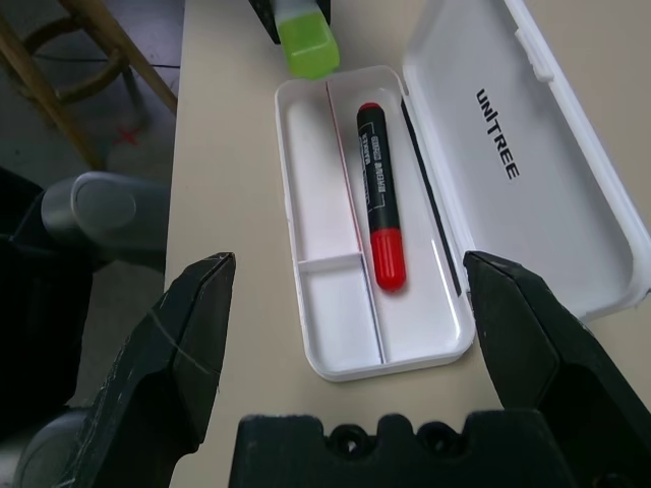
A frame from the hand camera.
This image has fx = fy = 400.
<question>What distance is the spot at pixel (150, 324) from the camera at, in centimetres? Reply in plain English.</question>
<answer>The depth of the spot at pixel (150, 324) is 8.4 cm.</answer>
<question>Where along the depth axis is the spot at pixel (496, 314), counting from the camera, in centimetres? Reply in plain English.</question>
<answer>Seen from the camera, the spot at pixel (496, 314) lies at a depth of 10.0 cm.</answer>
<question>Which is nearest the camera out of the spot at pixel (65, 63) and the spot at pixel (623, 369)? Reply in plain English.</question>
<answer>From the camera's viewpoint, the closer of the spot at pixel (65, 63) and the spot at pixel (623, 369) is the spot at pixel (623, 369).</answer>
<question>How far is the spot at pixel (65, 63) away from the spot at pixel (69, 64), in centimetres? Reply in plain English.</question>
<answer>The 3D distance between the spot at pixel (65, 63) and the spot at pixel (69, 64) comes to 2.0 cm.</answer>
